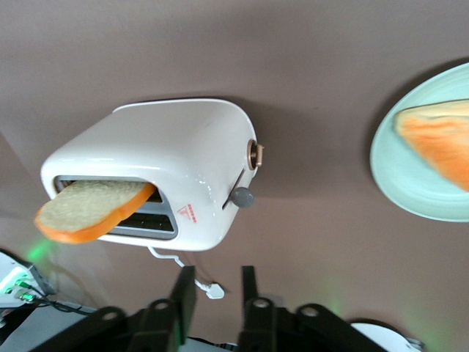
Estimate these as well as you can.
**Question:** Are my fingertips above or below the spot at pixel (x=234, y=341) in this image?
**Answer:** above

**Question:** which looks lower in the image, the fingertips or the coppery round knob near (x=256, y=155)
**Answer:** the fingertips

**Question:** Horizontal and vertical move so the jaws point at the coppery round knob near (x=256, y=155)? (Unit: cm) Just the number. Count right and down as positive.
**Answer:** (3.3, -5.4)

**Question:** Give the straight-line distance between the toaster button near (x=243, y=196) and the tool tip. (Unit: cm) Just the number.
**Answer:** 13.3

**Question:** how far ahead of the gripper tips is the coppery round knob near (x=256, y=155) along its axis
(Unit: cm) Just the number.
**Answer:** 20.6

